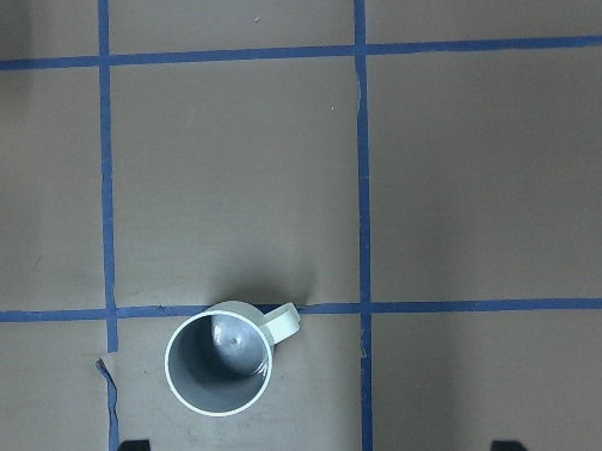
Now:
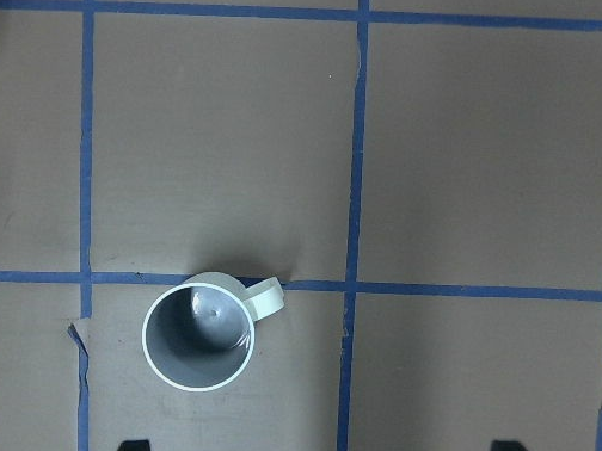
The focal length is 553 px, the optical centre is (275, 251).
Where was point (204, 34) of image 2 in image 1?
[211, 77]
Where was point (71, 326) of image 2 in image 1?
[99, 360]
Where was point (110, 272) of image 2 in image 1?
[134, 307]
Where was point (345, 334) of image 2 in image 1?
[364, 355]
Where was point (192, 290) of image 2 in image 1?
[212, 319]
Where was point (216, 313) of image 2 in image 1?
[237, 340]
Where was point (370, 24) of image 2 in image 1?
[367, 57]
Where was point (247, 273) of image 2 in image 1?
[265, 301]
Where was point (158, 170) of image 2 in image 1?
[174, 207]
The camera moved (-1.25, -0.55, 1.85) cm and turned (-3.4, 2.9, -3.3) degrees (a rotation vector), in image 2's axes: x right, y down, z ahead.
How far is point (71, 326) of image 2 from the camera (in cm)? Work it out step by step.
Match in image 1: (99, 360)
Lens distortion: small
With the camera's turn undone = (99, 360) rotated by (3.4, -2.9, 3.3) degrees = (64, 317)
Parallax in y = 317 - 326 = -9 px, too small to triangulate
Depth ~ 50.6 cm
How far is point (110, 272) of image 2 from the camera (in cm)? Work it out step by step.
Match in image 1: (134, 307)
Lens distortion: small
With the camera's turn undone = (134, 307) rotated by (3.4, -2.9, 3.3) degrees = (102, 265)
Parallax in x = 102 - 110 = -8 px, too small to triangulate
Depth ~ 50.2 cm
